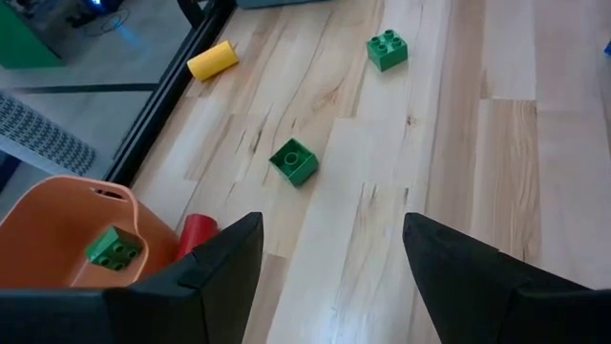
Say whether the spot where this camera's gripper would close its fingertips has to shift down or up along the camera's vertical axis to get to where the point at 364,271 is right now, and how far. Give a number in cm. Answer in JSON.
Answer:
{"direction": "down", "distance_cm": 5.5}

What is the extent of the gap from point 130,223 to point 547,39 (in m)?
0.45

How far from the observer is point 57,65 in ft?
8.93

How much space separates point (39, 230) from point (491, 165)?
15.92 inches

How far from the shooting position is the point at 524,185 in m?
0.23

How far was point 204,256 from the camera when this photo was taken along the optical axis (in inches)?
2.82

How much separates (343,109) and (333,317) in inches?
7.85

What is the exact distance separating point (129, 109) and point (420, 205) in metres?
2.23

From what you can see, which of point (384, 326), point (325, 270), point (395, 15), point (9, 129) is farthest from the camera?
point (9, 129)

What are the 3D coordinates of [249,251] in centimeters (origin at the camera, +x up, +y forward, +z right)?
(-2.2, 8.7, -1.7)

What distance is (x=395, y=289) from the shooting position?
22.3cm

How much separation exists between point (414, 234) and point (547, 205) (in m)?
0.19

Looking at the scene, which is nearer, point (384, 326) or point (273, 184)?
point (384, 326)

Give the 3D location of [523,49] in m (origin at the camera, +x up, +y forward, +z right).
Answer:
(0.121, 0.294, 0.207)

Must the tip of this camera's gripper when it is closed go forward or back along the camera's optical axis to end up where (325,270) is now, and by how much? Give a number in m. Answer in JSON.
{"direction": "forward", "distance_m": 0.135}

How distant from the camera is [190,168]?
345mm

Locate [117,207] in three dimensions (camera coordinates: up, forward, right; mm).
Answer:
(-31, 290, -180)

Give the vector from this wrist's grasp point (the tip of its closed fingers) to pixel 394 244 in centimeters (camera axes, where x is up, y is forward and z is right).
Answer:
(-3.4, 12.9, 5.7)

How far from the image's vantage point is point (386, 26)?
1.207ft

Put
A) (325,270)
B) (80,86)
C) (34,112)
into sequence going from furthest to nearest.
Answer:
(80,86) > (34,112) > (325,270)

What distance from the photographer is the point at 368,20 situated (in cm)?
38.3

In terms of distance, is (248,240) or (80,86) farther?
(80,86)

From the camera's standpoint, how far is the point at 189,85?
0.43 m

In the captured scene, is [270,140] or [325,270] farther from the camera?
[270,140]

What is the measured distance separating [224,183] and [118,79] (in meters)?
2.46

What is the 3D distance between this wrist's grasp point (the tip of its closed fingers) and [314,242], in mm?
154

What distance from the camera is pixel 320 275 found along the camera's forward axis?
244 mm
